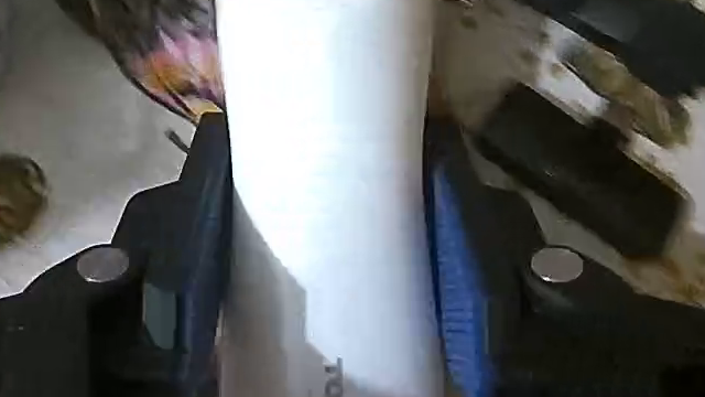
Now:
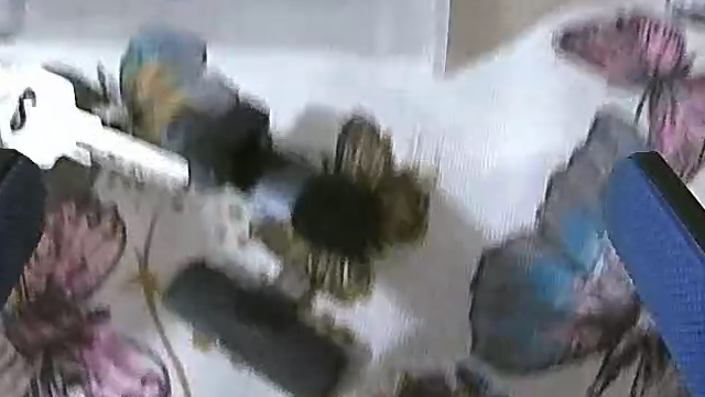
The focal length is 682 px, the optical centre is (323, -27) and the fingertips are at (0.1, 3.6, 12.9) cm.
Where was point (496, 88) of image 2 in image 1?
out of view
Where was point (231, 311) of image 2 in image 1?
[553, 150]
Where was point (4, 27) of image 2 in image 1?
out of view
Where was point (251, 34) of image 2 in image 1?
out of view
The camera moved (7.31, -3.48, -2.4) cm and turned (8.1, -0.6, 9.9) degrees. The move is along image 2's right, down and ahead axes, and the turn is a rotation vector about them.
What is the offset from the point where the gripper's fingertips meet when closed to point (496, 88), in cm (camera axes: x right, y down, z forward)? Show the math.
In image 1: out of view, so can't triangulate
Estimated depth: about 17.4 cm
Right of the camera: about 4.6 cm
Down from the camera: about 3.0 cm
Offset = (right, down, depth) - fingertips = (4.6, 3.0, 17.4) - (0.1, 3.6, 12.9) = (4.5, -0.6, 4.5) cm
Between the fingers? no
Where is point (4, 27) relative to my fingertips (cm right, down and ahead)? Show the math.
In image 1: out of view, so can't triangulate
Estimated depth: about 20.1 cm
Right of the camera: about -10.2 cm
Down from the camera: about 1.7 cm
Offset = (right, down, depth) - fingertips = (-10.2, 1.7, 20.1) - (0.1, 3.6, 12.9) = (-10.3, -1.9, 7.2) cm
Between the fingers? no
